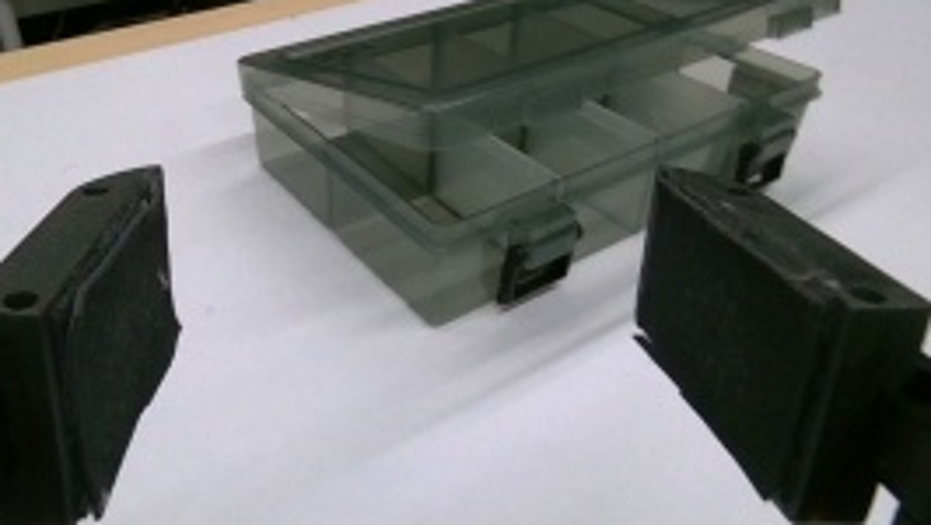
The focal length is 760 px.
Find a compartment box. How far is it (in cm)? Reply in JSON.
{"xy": [439, 169], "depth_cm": 29.4}
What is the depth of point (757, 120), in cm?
28.3
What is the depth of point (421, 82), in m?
0.357
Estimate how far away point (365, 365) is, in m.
0.233
